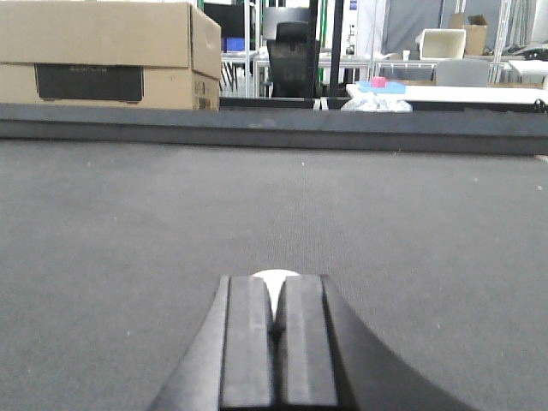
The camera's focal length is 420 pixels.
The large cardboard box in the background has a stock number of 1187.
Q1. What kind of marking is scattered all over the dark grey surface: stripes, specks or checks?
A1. Specks

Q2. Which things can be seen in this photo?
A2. A dark grey surface, gripper fingers, a round white object, a cardboard box, chairs and a cluttered white table.

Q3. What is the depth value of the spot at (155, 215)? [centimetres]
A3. 57.9 cm

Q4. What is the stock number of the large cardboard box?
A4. 1187

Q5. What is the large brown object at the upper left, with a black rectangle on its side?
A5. A cardboard box

